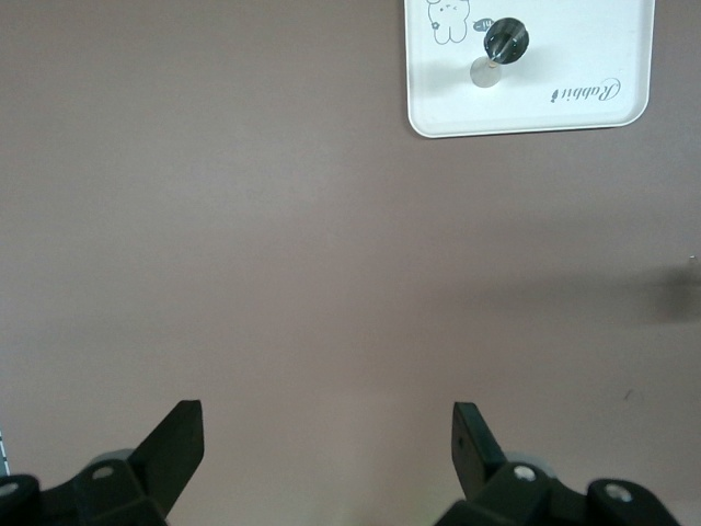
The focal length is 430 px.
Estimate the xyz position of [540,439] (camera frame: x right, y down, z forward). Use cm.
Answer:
(28.5, 26.3, 64.4)

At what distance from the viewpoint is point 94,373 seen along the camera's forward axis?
2.259ft

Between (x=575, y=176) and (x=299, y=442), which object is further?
(x=299, y=442)

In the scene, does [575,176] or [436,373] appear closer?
[575,176]

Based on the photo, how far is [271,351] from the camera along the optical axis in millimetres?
657

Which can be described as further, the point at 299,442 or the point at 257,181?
the point at 299,442

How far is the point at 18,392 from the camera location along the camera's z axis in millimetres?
708

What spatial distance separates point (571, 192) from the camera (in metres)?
0.58

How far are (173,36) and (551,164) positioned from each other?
1.818 ft

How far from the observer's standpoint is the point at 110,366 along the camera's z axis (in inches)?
26.94

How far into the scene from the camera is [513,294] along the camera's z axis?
0.61 metres

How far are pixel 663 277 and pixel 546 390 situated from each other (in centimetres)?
22.8

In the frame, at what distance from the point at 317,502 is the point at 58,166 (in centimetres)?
66.5

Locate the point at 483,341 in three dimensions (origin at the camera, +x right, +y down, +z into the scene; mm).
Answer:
(191, 109, 626)

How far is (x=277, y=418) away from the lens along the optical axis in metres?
0.68

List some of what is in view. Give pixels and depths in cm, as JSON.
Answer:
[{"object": "tray", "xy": [569, 55], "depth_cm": 55.0}]

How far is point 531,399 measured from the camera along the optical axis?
0.64 metres

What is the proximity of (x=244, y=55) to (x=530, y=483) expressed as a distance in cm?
62.8
